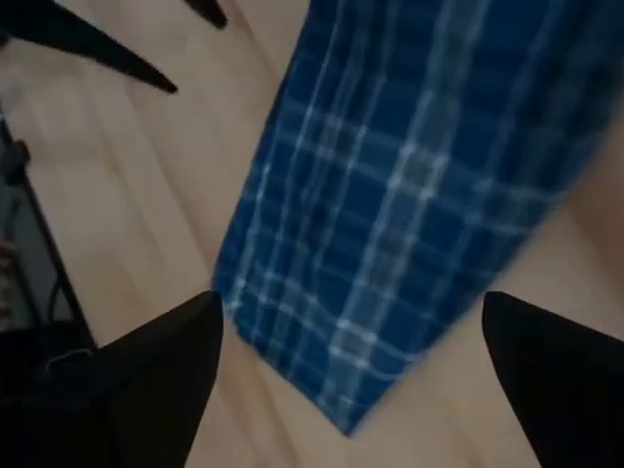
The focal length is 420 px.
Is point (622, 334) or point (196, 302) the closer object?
point (196, 302)

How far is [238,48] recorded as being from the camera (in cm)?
32.6

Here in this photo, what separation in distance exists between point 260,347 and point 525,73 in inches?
9.56

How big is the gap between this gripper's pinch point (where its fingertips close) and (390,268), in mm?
146

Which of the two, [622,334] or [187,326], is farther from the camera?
[622,334]

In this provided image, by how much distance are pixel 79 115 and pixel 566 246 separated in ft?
1.478

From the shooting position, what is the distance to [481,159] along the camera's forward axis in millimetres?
223

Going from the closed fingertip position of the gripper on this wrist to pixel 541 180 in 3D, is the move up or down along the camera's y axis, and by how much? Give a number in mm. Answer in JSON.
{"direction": "up", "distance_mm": 47}

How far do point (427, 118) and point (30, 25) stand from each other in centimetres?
18.8

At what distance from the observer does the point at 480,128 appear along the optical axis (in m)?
0.223

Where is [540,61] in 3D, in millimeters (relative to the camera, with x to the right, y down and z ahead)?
(116, -87, 211)

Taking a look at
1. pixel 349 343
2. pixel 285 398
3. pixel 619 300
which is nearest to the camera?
pixel 619 300

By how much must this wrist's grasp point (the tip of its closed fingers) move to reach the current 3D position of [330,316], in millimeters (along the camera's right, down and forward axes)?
(1, 34, 163)

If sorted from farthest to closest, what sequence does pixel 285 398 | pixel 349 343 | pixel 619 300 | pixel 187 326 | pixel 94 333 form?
1. pixel 94 333
2. pixel 285 398
3. pixel 349 343
4. pixel 619 300
5. pixel 187 326

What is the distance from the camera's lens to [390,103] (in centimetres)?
24.2

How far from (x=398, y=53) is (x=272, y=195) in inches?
4.69

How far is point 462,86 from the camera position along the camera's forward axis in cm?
22.5

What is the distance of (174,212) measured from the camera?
379mm

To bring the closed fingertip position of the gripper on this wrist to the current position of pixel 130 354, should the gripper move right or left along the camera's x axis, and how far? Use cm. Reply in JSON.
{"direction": "left", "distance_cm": 4.2}

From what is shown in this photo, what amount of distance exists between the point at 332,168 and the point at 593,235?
14.9 cm

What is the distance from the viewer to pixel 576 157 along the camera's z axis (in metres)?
0.214

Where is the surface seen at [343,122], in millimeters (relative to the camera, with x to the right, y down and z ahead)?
(19, -67, 255)

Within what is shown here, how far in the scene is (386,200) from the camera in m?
0.247

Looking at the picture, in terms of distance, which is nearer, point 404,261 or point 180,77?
point 404,261

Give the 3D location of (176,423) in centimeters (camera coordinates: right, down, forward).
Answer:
(-2.6, 3.6, 8.0)

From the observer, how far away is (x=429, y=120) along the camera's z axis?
23.3 centimetres

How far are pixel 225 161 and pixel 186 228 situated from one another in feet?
0.240
